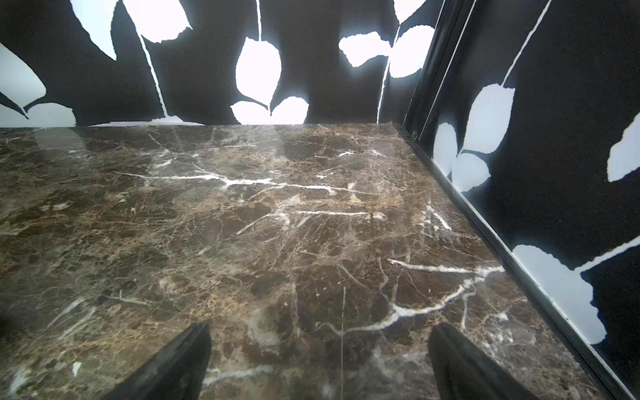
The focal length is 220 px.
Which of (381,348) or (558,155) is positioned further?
(558,155)

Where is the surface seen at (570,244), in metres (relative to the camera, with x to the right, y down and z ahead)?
(0.267, 0.037, 0.236)

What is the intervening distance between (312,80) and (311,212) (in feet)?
0.799

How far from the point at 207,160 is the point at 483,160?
39.4 cm

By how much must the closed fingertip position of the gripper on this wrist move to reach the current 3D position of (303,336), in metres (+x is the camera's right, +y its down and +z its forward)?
(-0.010, 0.041, 0.074)

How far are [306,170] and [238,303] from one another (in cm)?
17.9

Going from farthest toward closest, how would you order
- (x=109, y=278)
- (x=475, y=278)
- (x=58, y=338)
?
(x=475, y=278) → (x=109, y=278) → (x=58, y=338)

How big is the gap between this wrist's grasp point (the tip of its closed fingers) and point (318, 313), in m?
0.092

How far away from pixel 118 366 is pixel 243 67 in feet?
1.216

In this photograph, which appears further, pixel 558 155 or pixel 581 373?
pixel 558 155

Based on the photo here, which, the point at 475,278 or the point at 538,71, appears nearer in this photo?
the point at 475,278

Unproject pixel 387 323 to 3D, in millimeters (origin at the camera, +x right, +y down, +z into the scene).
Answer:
(57, 87, 180)

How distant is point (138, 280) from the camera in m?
0.190

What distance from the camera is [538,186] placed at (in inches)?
10.30

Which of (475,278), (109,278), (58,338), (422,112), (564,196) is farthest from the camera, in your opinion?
(422,112)

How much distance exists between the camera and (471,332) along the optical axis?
0.179 m

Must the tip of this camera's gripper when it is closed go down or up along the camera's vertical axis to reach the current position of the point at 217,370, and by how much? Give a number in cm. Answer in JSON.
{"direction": "down", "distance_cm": 5.3}

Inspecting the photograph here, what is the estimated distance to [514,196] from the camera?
288 millimetres

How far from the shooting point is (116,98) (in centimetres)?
36.5

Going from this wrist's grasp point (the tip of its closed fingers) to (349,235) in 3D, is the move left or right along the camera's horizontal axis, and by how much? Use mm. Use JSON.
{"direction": "right", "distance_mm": 34}

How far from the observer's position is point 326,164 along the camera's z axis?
32.0 centimetres

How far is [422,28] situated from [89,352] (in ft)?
1.715

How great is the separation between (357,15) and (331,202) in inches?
10.68

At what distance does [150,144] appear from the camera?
0.325 m

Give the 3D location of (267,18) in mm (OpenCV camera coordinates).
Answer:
(-70, -251, 321)

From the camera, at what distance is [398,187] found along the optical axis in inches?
11.65

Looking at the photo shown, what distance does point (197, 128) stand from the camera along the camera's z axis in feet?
1.184
